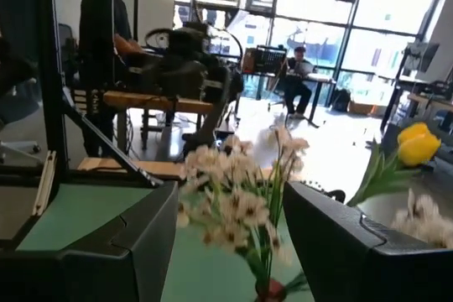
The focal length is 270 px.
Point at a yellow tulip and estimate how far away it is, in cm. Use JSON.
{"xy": [417, 150], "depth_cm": 38.6}
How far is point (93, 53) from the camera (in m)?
1.762
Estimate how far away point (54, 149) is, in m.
0.670
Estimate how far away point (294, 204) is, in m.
0.096
